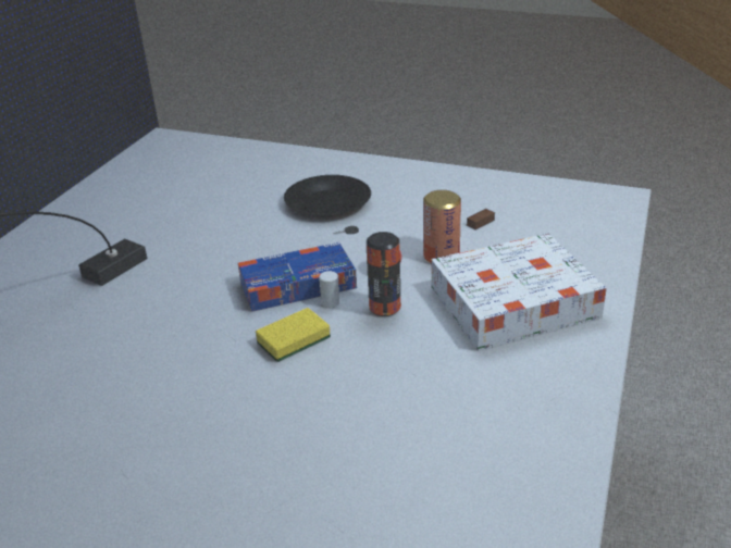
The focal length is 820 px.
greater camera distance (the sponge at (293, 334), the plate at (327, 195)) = plate
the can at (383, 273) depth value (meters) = 1.28
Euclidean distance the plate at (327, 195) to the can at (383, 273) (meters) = 0.45
